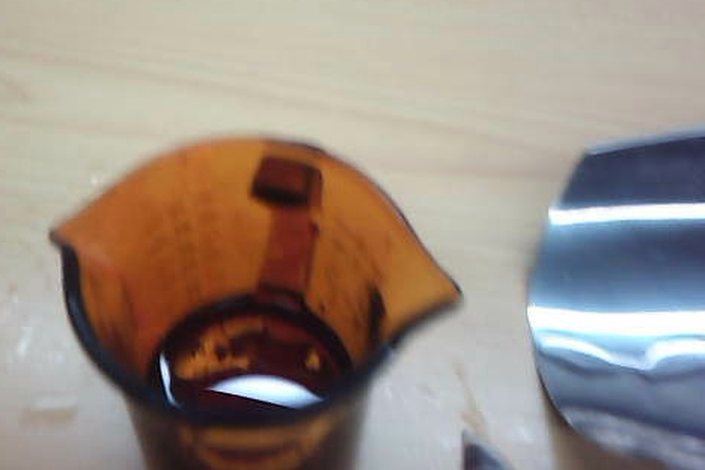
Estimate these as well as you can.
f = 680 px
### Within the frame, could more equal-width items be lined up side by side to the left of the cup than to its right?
no

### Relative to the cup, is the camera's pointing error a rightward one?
yes

